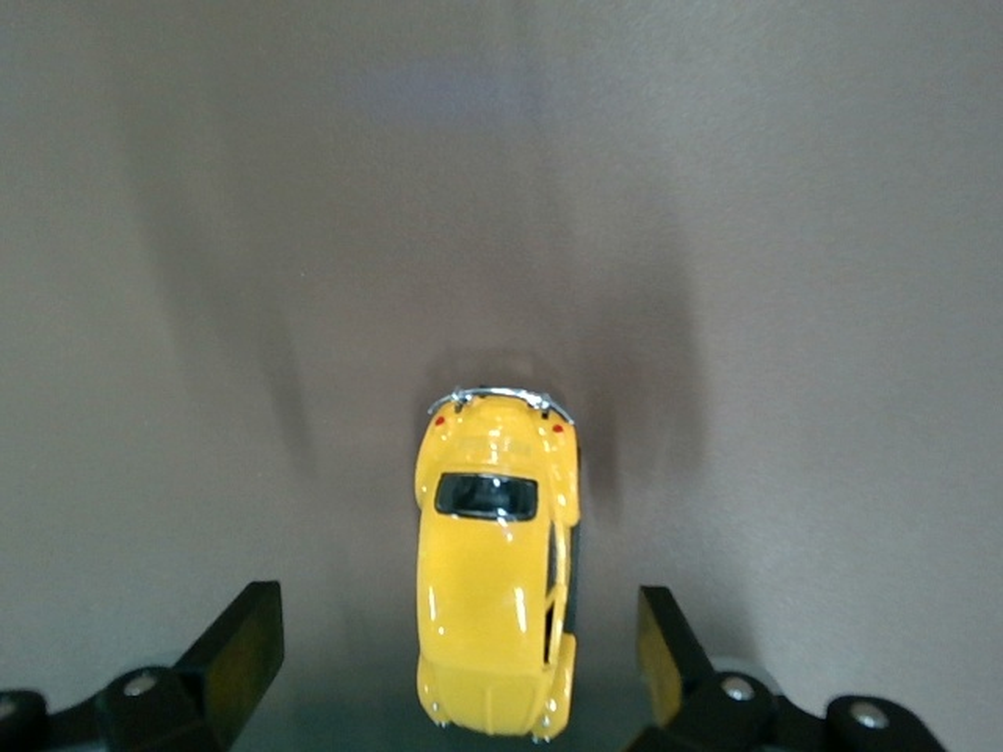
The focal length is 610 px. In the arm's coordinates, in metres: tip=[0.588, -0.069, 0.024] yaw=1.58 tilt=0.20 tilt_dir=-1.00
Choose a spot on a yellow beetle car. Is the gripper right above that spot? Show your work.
Yellow beetle car: at (497, 566)
Where the gripper would land: (465, 599)
Offset right in the picture ~ 0.010 m
Offset up in the picture ~ 0.015 m
Picture right, in the arm's axes = (cos(yaw), sin(yaw)) = (cos(1.58), sin(1.58)) = (-0.009, 1.000)
Picture up, in the arm's axes = (-sin(yaw), cos(yaw)) = (-1.000, -0.009)
Move = offset right * picture right + offset up * picture up = 0.010 * (-0.009, 1.000) + 0.015 * (-1.000, -0.009) = (-0.015, 0.010) m
Goal = tip + move = (0.588, -0.069) + (-0.015, 0.010) = (0.573, -0.059) m
Distance to move = sqrt((-0.015)**2 + 0.010**2) = 0.018 m
Lined up (within 0.02 m)? 0.018 < 0.02, so yes
